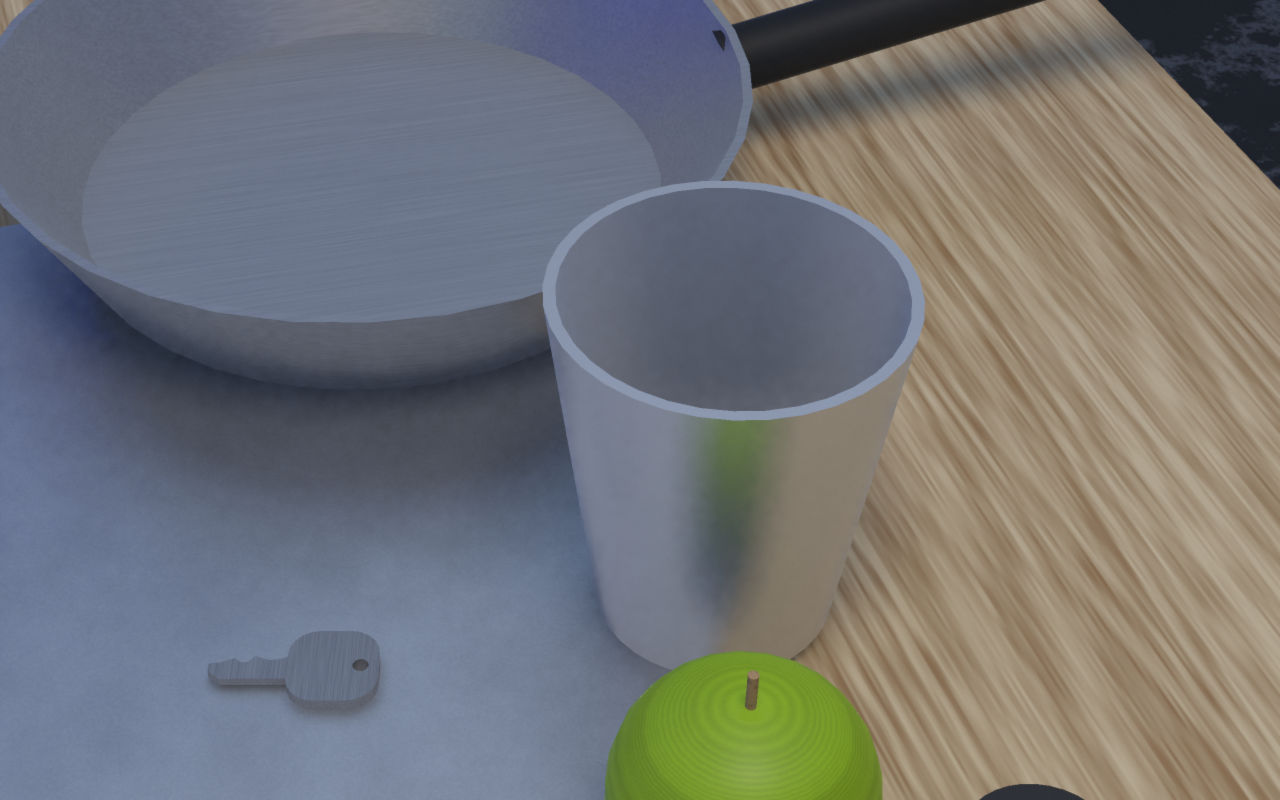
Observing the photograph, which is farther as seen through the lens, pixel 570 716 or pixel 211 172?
pixel 211 172

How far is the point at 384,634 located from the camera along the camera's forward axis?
1.794 feet

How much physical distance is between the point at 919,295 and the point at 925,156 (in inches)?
9.12

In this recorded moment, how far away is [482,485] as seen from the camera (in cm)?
58.9

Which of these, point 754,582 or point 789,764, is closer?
point 789,764

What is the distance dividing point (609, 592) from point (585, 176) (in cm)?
19.9

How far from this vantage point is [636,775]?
0.46m

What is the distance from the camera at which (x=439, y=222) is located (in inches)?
26.48

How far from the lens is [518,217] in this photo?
26.60 inches

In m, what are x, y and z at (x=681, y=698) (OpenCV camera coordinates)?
(0.009, 0.065, 0.462)

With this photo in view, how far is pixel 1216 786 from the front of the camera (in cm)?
52.0

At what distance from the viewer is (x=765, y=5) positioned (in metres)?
0.79

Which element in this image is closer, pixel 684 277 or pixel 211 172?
pixel 684 277

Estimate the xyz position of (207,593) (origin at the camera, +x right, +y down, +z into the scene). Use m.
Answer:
(-0.113, 0.051, 0.556)

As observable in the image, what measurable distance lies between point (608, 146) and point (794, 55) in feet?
0.23

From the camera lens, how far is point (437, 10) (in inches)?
29.68

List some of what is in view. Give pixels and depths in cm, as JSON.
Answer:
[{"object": "cup", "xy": [726, 336], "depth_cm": 55.1}]

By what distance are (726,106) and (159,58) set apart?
0.659 feet
